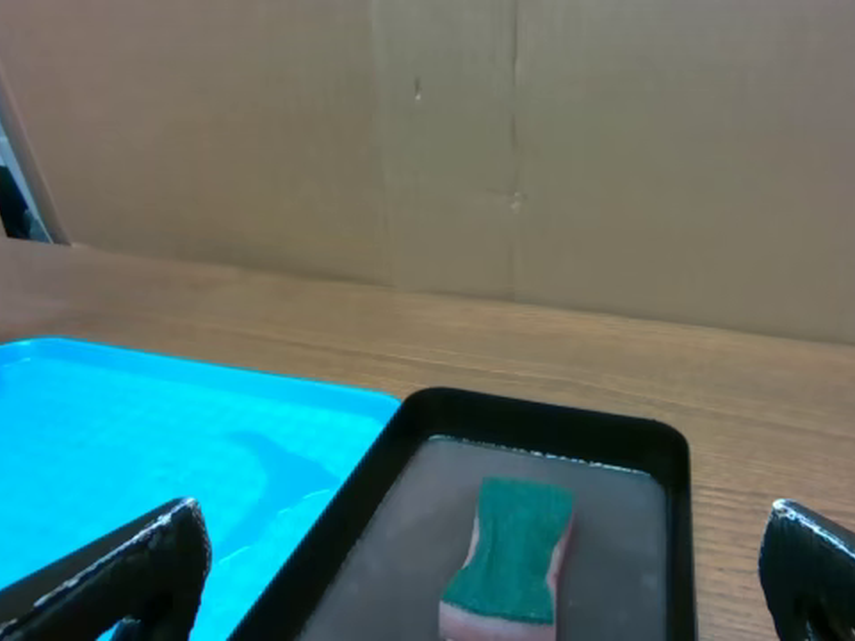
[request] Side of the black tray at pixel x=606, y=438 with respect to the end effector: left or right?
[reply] Right.
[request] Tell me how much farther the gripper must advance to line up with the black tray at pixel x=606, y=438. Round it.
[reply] 24cm.
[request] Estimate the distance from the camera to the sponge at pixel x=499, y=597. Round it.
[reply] 26cm.
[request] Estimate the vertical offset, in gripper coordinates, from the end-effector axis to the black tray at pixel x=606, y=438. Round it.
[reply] Down 16cm.
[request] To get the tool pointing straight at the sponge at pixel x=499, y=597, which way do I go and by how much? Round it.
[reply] Right 1cm, down 15cm.
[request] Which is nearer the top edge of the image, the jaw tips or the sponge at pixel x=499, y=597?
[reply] The jaw tips.
